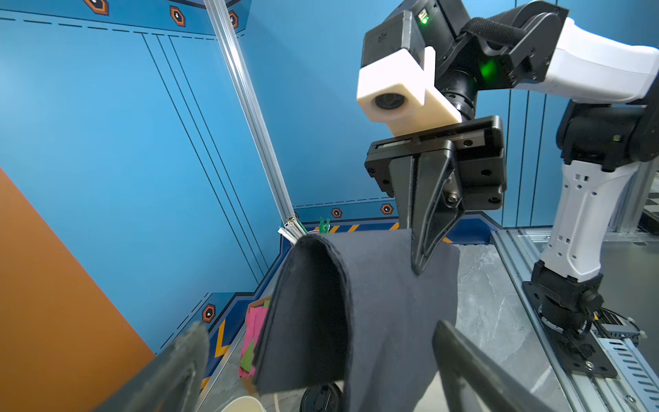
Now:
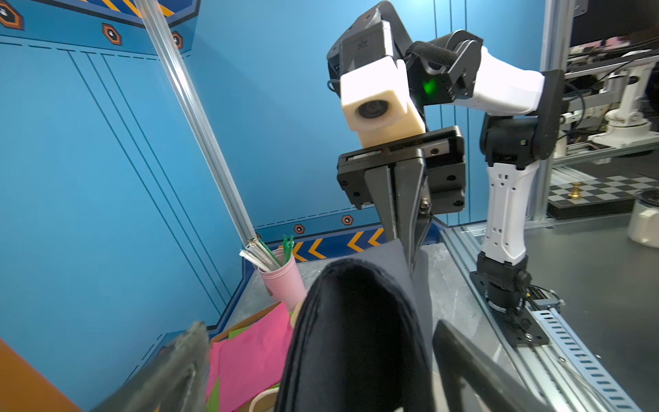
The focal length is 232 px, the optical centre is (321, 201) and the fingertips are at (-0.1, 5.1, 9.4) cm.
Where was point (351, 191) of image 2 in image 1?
[381, 179]
